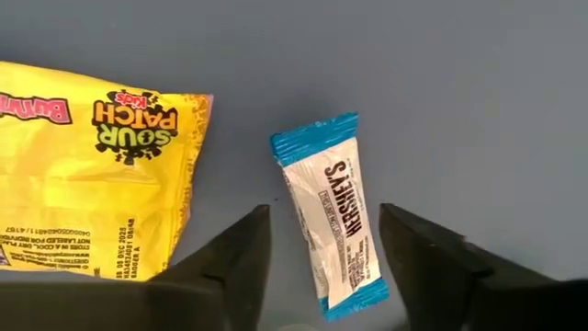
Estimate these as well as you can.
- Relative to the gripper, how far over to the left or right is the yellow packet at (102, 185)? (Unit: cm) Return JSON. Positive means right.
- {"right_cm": -7.0}
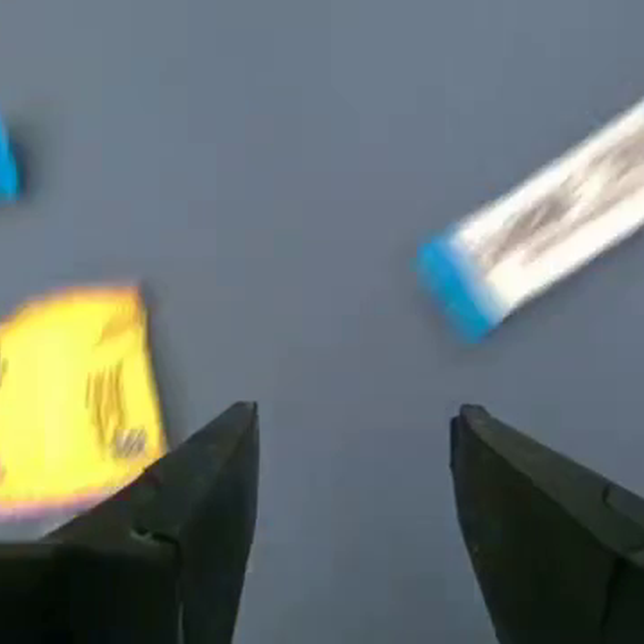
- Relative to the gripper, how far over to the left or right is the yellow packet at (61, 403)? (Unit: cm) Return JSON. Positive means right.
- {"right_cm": -9.6}
